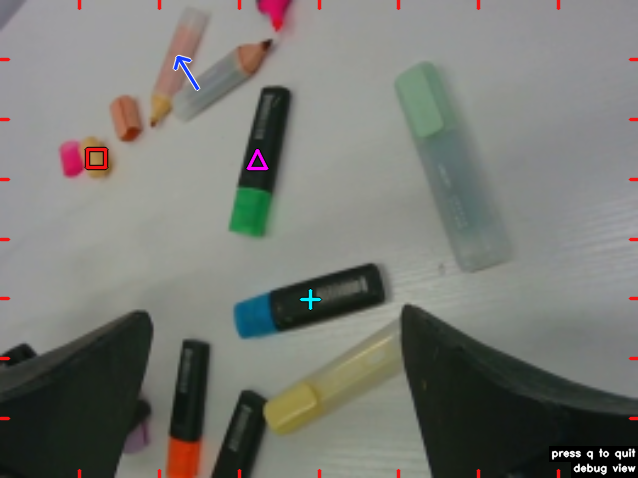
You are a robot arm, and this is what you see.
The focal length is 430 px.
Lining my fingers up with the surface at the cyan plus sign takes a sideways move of 18 mm right.
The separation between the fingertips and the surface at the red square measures 340 mm.
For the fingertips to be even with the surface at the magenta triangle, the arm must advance 164 mm.
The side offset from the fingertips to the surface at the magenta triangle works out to 16 mm left.
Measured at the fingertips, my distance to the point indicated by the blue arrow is 296 mm.
